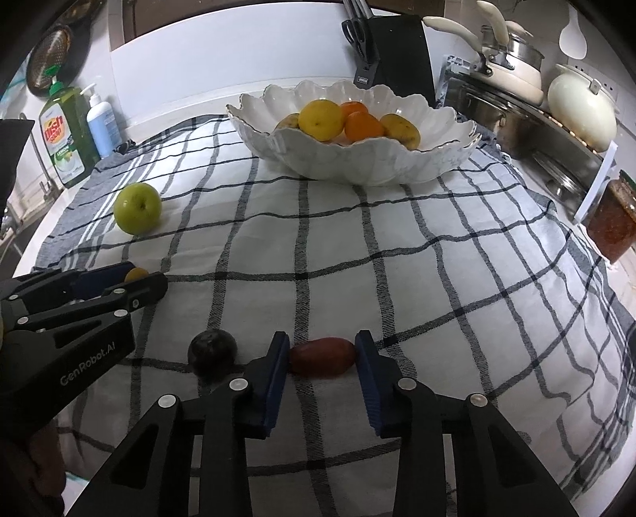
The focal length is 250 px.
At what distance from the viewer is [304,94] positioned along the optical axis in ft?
0.994

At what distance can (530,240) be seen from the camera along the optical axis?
191mm

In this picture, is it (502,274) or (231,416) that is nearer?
(231,416)

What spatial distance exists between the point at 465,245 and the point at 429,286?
64 millimetres

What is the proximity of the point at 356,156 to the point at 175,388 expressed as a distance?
7.28 inches

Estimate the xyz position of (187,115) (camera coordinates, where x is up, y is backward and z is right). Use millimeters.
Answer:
(327, -374, -278)

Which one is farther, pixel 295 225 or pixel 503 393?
pixel 295 225

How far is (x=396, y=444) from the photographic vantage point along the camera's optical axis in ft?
0.312

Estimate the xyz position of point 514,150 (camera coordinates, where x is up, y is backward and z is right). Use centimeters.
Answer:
(25.1, -33.3, 39.2)

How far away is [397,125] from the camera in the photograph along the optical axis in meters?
0.247

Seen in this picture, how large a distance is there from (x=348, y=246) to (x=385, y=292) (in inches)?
1.75

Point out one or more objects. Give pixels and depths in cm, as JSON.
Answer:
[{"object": "yellow lemon-like fruit", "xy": [321, 119], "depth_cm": 23.5}, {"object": "small red oblong fruit", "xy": [322, 356], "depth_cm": 11.1}]

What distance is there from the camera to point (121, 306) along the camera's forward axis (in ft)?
0.310

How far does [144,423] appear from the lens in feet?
0.163

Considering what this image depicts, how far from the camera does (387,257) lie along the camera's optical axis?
0.556 ft

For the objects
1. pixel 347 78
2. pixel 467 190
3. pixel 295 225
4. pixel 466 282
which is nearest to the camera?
pixel 466 282

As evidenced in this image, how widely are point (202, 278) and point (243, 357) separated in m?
0.065

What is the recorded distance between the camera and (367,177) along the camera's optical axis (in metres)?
0.181
